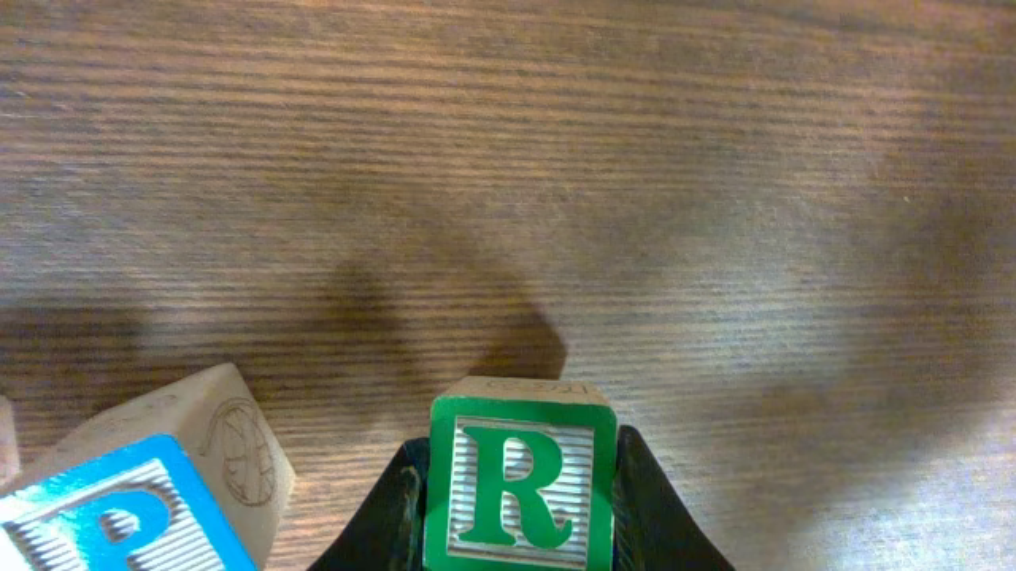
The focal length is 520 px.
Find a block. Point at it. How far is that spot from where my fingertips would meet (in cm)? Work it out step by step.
Where the fingertips would meet: pixel (504, 468), depth ≈ 9.5 cm
Block: pixel (524, 433), depth ≈ 7.9 cm
Ahead = object depth - fingertip depth = 7.9 - 9.5 = -1.6 cm
Right of the fingertips ≈ 0.3 cm
Down from the fingertips ≈ -1.1 cm
Total distance = sqrt(ahead^2 + right^2 + down^2) = sqrt((-1.6)^2 + 0.3^2 + (-1.1)^2) = 2.0 cm
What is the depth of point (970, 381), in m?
0.147
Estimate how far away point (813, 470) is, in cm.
14.1
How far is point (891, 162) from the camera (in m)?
0.129
